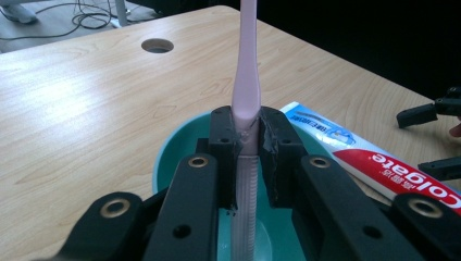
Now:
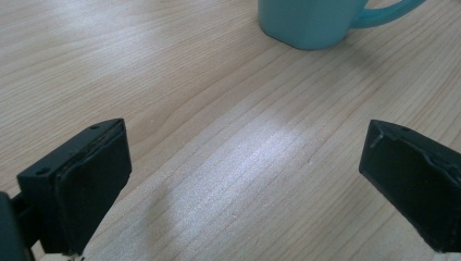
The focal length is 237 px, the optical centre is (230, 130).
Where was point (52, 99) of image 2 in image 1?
out of view
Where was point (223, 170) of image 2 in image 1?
out of view
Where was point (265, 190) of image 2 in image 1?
out of view
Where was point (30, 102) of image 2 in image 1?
out of view
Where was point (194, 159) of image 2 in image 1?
out of view
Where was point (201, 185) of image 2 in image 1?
out of view
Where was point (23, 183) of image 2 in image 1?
on the gripper
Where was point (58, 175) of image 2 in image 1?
on the gripper
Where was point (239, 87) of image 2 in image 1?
out of view
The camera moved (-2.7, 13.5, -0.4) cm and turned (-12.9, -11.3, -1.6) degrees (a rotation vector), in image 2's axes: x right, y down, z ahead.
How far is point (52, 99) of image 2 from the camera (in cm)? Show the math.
Match in image 1: out of view, so can't triangulate
Estimated depth ~ 14.8 cm
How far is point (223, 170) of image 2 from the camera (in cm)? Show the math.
Match in image 1: out of view, so can't triangulate
Estimated depth ~ 12.5 cm
